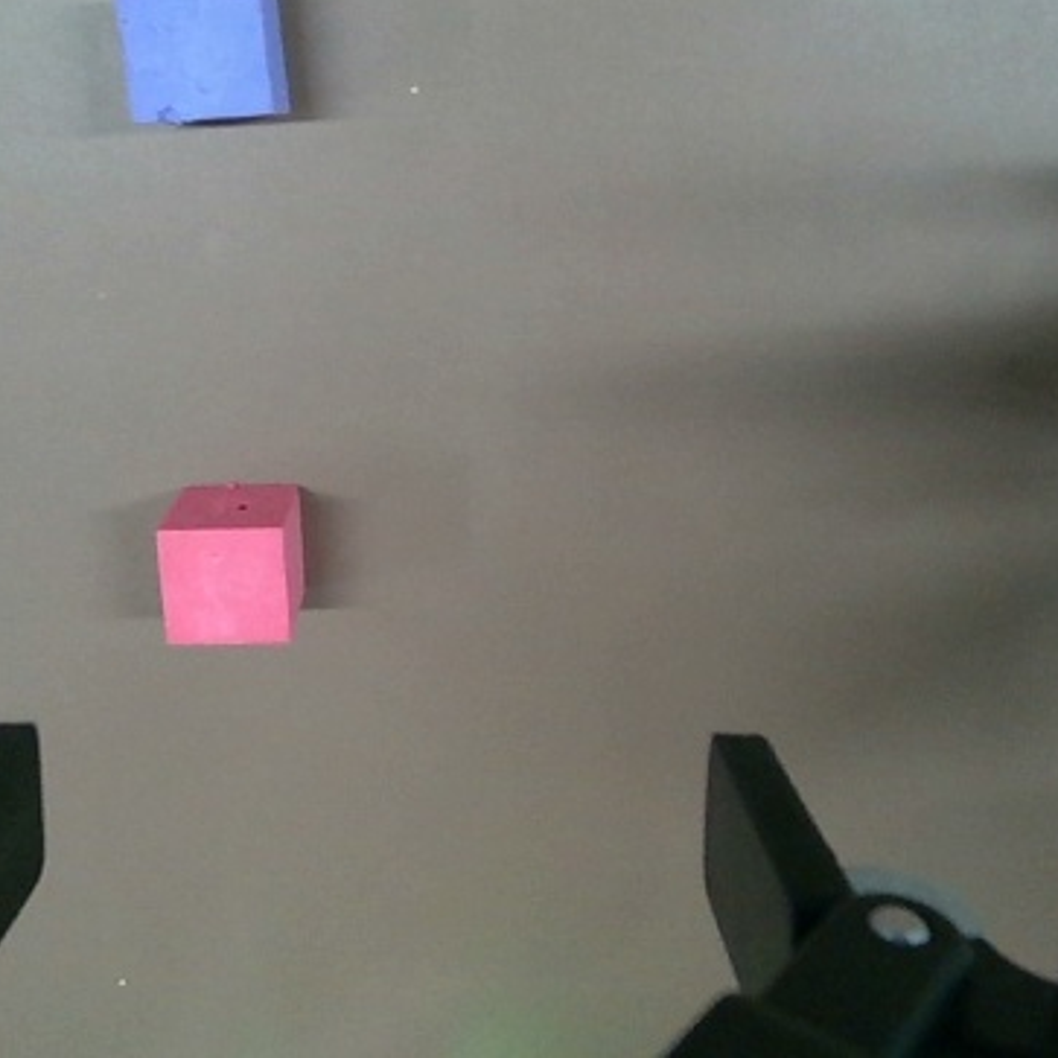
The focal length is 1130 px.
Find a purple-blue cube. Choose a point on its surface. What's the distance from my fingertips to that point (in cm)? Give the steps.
Where the fingertips would meet: pixel (375, 798), depth: about 16.4 cm
Purple-blue cube: pixel (199, 36), depth: about 47.5 cm
Ahead = object depth - fingertip depth = 47.5 - 16.4 = 31.1 cm
Right of the fingertips: about -9.4 cm
Down from the fingertips: about -20.3 cm
Total distance = sqrt(ahead^2 + right^2 + down^2) = sqrt(31.1^2 + (-9.4)^2 + (-20.3)^2) = 38.3 cm
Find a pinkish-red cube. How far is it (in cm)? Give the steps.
Pixel: (234, 578)
Opposite edges: (231, 485), (231, 642)
Size in the image = 642 - 485 = 157 px
Actual size: about 7.8 cm
Depth = focal length * actual size / size in the image = 1130 * 7.8 / 157 = 56.1 cm
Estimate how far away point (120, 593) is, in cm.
59.6
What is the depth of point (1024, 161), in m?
0.546
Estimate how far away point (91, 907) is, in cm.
64.2
